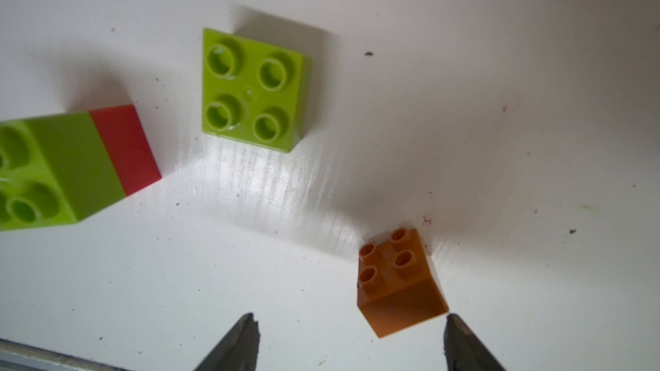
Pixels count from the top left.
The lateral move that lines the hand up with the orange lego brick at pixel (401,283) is 1.9 cm right.
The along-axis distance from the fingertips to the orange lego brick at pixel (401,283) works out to 1.0 cm.
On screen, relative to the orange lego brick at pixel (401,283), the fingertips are lower.
